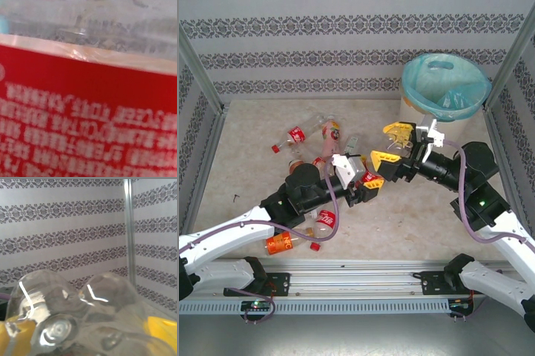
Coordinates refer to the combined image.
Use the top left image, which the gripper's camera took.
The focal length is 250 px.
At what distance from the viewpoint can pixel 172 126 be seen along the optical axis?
46mm

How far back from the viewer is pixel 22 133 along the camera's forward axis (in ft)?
0.145

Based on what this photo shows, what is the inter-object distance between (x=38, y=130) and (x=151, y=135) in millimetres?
19

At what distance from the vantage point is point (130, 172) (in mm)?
45

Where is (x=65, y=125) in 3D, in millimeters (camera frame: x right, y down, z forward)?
(-4, 6, 43)

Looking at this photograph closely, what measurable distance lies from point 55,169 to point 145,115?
1.8 cm

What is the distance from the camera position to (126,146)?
0.146 ft

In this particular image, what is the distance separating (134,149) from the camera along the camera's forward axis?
4.5 centimetres

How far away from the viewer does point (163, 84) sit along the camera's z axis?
0.145 feet

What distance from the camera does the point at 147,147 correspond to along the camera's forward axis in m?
0.045

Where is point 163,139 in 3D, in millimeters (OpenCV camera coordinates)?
(13, 9, 46)

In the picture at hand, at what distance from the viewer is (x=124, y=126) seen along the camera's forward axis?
4.4 centimetres

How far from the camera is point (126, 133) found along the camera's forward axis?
44 mm

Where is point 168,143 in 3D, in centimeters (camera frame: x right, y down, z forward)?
(1.4, 1.0, 4.6)
